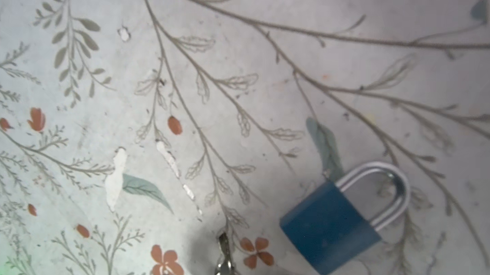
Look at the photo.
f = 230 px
The longest measurement of the small blue padlock is around 4.4 centimetres.
